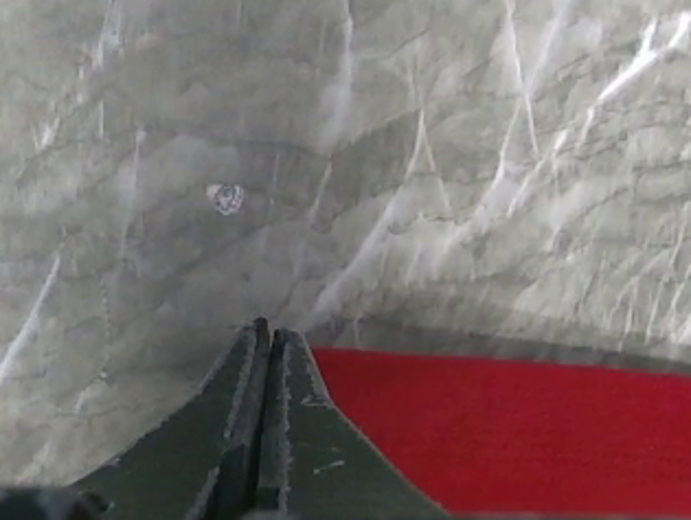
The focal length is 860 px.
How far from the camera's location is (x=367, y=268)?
0.597 feet

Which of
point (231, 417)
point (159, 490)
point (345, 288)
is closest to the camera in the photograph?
point (159, 490)

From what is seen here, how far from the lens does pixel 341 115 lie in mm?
170

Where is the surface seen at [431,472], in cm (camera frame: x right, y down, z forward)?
(1.9, 4.8, 19.6)

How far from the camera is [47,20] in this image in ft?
0.484

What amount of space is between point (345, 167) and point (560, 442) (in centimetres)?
8.5

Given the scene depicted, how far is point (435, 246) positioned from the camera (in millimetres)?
185

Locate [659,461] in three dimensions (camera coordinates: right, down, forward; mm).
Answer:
(77, 50, 215)

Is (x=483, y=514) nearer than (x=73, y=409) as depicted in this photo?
No

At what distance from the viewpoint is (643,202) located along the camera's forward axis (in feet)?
0.653

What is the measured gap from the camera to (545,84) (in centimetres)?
18.2

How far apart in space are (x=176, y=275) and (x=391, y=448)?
6.3 centimetres

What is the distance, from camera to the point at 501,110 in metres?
0.181

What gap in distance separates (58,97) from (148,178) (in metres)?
0.022

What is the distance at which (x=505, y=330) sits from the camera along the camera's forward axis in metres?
0.198

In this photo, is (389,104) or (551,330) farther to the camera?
(551,330)

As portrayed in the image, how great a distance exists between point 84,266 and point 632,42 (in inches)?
4.87

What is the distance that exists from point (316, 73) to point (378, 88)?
1.3 centimetres

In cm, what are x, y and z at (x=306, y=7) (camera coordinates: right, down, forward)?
(-0.8, -4.8, 16.1)

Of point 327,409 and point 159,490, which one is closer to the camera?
point 159,490

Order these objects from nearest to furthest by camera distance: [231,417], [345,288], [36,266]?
[231,417], [36,266], [345,288]

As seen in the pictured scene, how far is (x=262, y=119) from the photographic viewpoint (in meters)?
0.165
